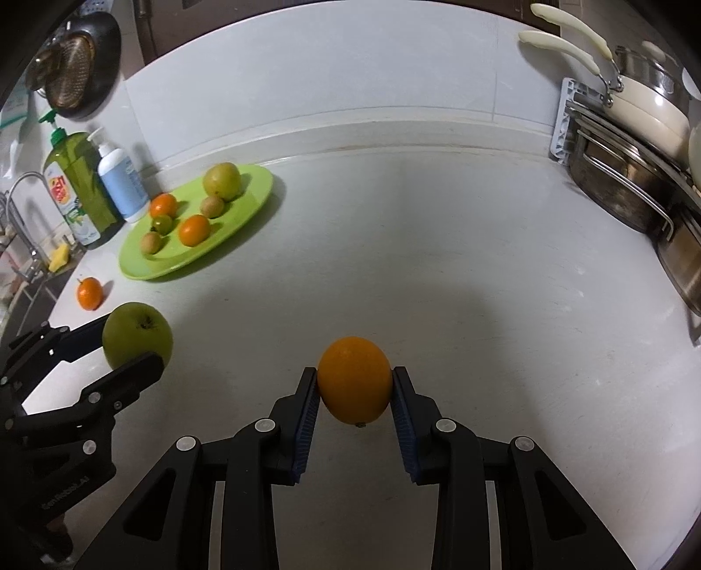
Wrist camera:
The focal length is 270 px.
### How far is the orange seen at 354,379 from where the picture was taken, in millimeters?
Approximately 101 mm.

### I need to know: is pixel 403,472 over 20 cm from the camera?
No

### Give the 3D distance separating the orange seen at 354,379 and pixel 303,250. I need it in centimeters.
Just about 15.3 cm.

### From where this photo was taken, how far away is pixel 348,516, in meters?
0.105 m, roughly.

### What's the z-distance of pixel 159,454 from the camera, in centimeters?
12.4 cm from the camera.

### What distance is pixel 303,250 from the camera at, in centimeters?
Estimated at 22.7 cm.

